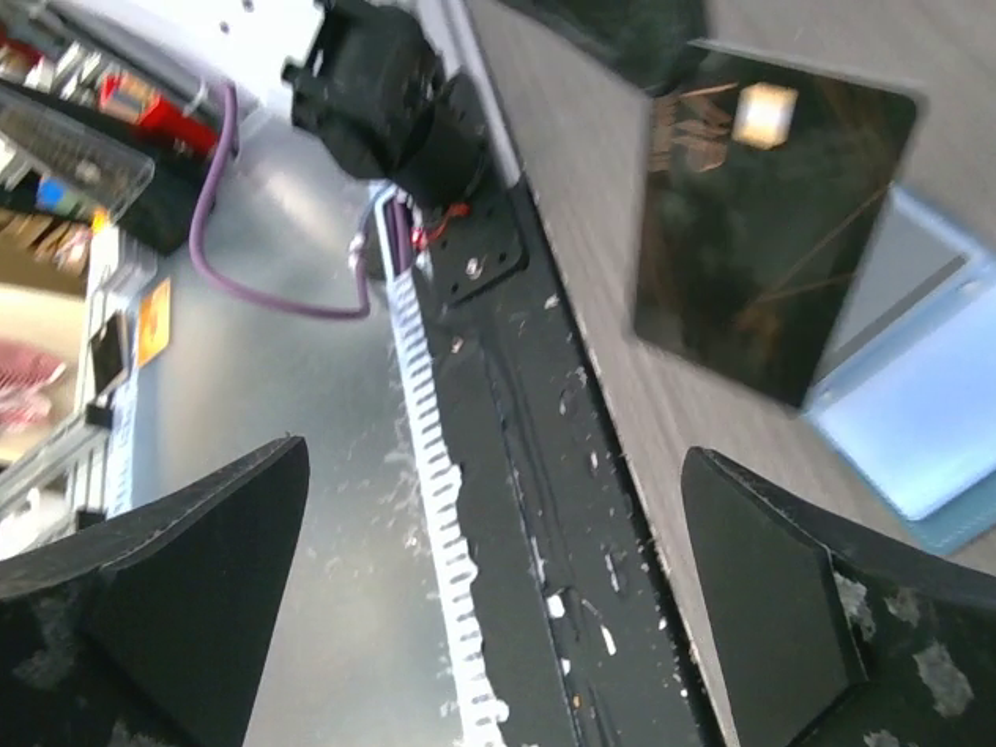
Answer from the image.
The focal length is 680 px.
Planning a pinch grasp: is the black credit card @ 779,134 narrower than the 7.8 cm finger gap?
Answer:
Yes.
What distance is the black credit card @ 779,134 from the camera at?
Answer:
Approx. 13.2 cm.
